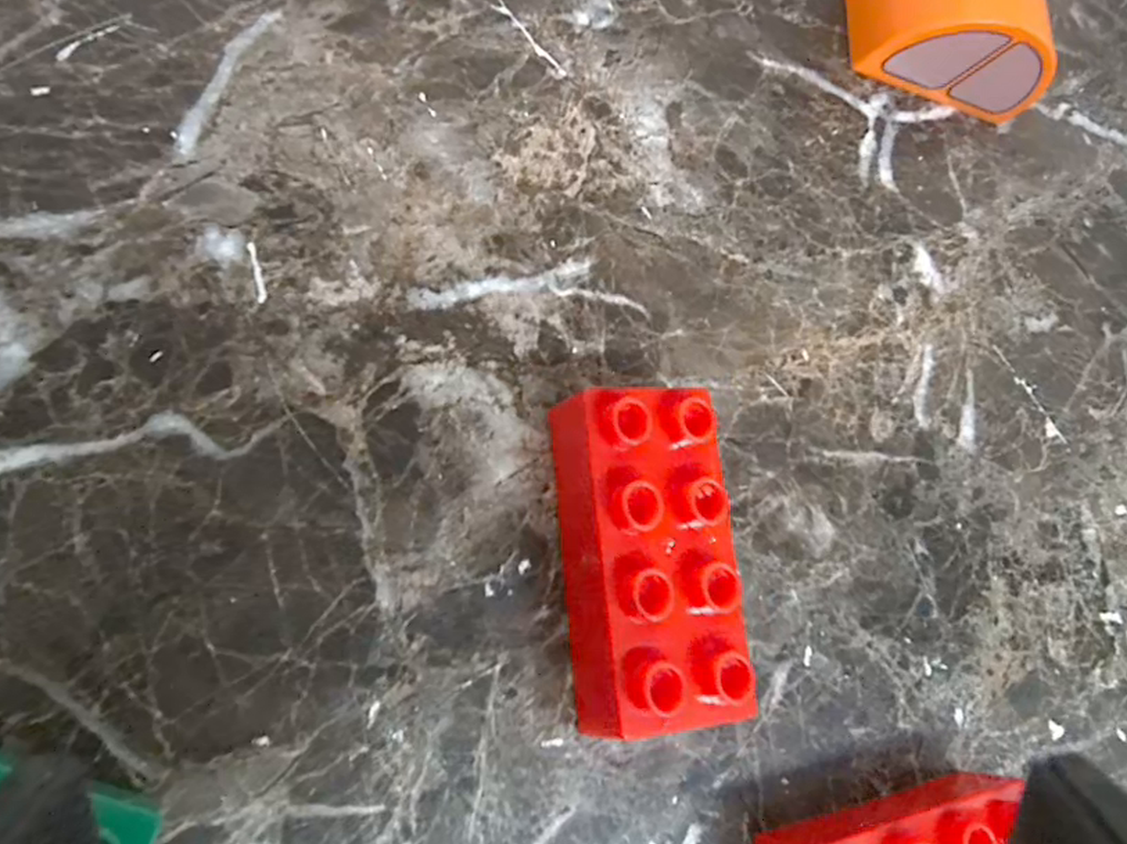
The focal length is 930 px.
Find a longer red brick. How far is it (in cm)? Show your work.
Location: (653, 563)
Edges: (562, 570), (734, 552)
Span in the image = √((734 - 562)² + (570 - 552)²) = 173 px
Physical span ≈ 3.6 cm
Depth = focal length · physical span / span in the image = 930 · 3.6 / 173 = 19.4 cm
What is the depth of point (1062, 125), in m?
0.327
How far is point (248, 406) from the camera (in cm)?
18.3
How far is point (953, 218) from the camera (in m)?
0.287
